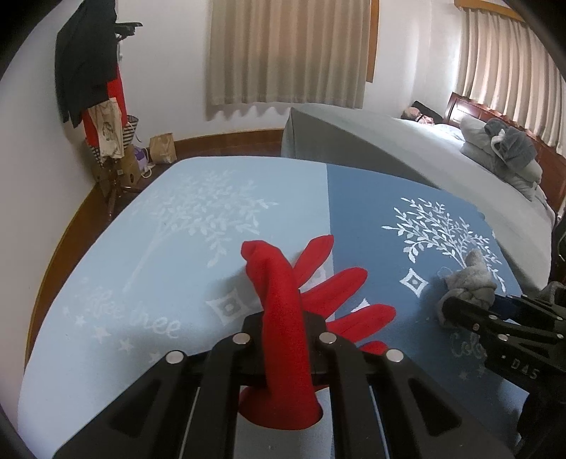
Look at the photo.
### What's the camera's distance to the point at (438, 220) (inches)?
10.0 in

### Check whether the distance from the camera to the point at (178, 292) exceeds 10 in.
nope

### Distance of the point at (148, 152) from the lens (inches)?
60.4 in

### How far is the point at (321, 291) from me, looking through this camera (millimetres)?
144 mm

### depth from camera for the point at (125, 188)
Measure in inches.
42.6 in

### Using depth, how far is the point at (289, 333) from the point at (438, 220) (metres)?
0.292 m

